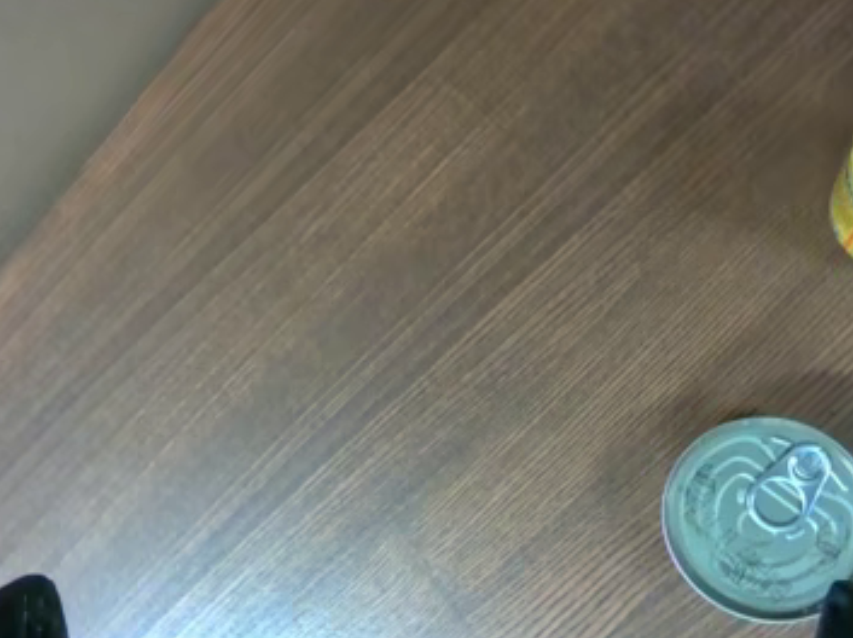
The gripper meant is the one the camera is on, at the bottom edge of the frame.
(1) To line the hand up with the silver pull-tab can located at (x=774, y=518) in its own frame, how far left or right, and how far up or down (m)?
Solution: Move 0.124 metres right and 0.114 metres down.
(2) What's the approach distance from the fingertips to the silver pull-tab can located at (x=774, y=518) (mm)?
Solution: Around 165 millimetres forward.
